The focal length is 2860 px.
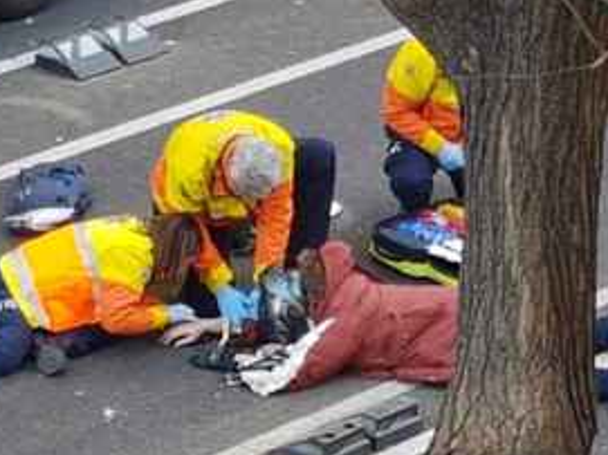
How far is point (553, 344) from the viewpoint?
22.3ft

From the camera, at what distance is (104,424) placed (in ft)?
31.7

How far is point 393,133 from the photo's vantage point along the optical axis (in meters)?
10.9

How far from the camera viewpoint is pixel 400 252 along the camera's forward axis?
10693mm

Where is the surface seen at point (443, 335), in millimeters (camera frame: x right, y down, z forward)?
(481, 372, 9874)

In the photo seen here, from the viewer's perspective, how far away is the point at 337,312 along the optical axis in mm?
9932

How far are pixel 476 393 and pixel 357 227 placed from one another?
14.2ft

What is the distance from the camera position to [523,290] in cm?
674

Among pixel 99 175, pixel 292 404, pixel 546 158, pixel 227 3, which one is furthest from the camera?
pixel 227 3

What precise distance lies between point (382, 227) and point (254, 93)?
187 cm

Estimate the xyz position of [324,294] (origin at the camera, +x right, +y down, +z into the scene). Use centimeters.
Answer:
(7, 24, 1005)

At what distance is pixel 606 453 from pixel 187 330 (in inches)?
63.9

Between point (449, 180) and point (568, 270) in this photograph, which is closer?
point (568, 270)

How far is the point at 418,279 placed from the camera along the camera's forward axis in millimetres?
10662

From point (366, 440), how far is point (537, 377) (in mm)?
2718

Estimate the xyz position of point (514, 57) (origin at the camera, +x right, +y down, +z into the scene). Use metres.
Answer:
(0.49, -0.39, 6.59)

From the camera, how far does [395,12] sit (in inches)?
268

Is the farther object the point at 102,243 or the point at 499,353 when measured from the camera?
the point at 102,243

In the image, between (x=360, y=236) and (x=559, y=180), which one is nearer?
(x=559, y=180)

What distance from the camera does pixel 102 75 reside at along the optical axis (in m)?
12.8

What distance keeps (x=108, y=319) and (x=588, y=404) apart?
10.9 ft

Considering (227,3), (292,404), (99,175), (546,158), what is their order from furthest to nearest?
(227,3), (99,175), (292,404), (546,158)

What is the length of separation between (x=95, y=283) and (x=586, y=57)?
3.68 m
